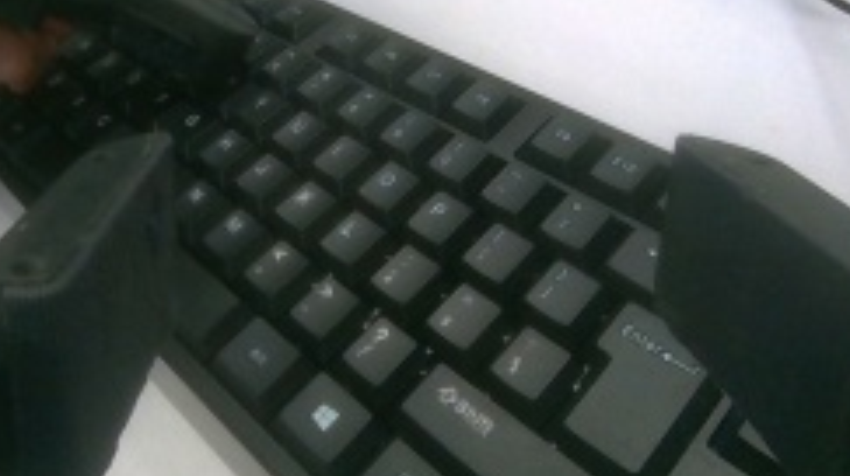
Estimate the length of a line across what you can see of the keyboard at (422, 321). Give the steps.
Actual size: about 12.6 cm
Opposite edges: (266, 465), (627, 133)
Apparent size = sqrt((627 - 266)^2 + (465 - 133)^2) = 490 px
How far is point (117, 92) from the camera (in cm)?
26.8
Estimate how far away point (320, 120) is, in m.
0.241
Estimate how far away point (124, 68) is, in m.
0.278
